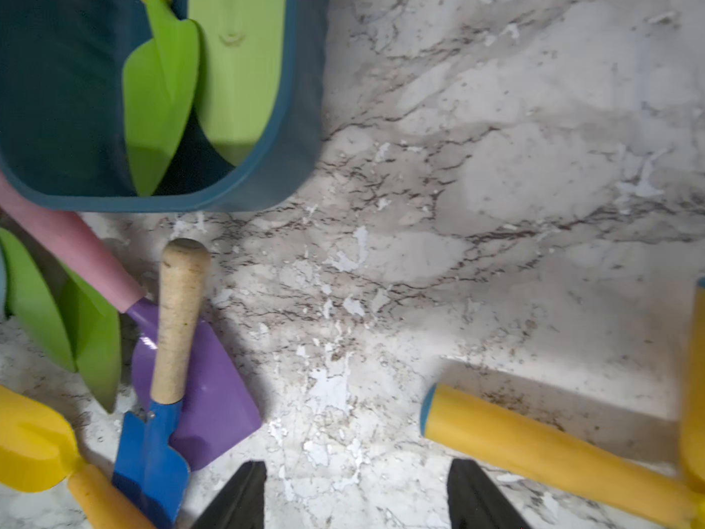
The left-right offset of the green shovel seen at [160, 69] with respect to the end effector is 11.4 centimeters to the left.
The left-right offset of the yellow shovel seen at [13, 441] with respect to the end effector is 24.4 centimeters to the left.
The left-right offset of the teal storage box seen at [60, 40] with respect to the end effector is 16.2 centimeters to the left.
The left-right offset of the pink handle seen at [60, 230] with respect to the end effector is 14.9 centimeters to the left.
